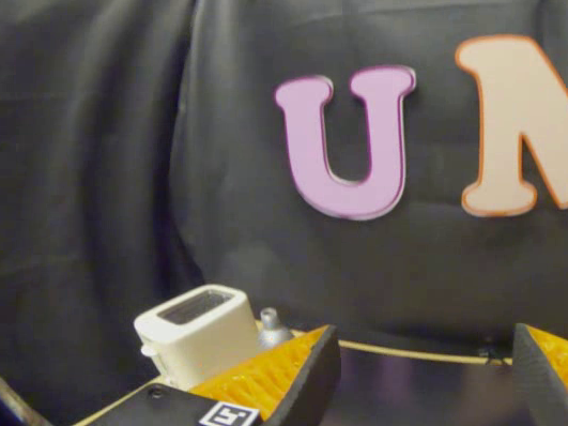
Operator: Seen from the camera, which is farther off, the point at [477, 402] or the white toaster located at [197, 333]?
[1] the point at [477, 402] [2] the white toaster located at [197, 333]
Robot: 2
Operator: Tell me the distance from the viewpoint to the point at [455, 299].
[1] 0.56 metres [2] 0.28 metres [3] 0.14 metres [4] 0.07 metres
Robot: 1
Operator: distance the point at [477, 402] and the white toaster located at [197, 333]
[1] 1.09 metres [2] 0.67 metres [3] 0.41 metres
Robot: 3
